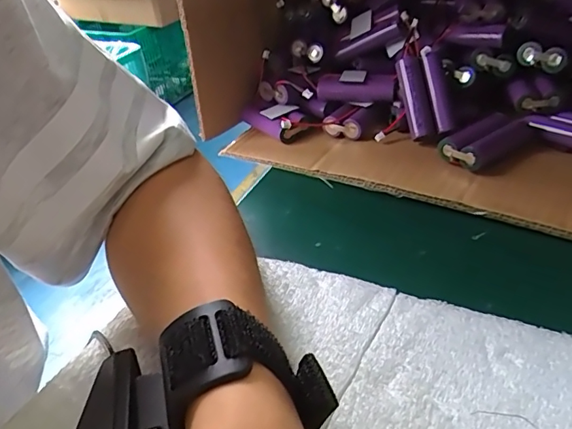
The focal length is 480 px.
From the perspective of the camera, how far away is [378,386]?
21.7cm

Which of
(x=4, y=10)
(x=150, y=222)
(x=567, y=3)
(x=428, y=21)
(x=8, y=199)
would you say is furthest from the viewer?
(x=428, y=21)

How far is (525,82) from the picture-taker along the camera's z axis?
0.38 m

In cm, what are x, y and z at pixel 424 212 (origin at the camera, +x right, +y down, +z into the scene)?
(9.6, -0.1, 33.6)

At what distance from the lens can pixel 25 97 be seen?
210 mm

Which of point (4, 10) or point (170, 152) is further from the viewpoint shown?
point (170, 152)

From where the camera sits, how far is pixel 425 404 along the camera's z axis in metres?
0.21

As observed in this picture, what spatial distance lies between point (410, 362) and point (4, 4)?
235 mm

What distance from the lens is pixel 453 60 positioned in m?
0.41

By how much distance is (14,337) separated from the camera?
0.26 metres

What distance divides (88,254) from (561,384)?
24.3 cm

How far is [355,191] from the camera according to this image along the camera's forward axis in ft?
1.19

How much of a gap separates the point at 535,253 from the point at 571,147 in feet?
0.37

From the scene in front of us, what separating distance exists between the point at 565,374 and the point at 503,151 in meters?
0.19

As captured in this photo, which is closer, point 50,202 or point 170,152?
point 50,202

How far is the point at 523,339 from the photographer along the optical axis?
0.23m

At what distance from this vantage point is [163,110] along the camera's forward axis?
297mm

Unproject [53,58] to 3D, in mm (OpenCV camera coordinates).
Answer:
(-103, -69, 213)

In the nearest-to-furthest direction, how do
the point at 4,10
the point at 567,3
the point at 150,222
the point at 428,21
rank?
the point at 4,10 → the point at 150,222 → the point at 567,3 → the point at 428,21

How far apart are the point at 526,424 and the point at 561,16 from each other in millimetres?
344

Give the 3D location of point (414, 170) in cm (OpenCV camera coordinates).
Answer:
(9.6, -3.3, 36.3)

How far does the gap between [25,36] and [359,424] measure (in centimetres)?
21.5

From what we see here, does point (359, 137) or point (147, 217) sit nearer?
point (147, 217)
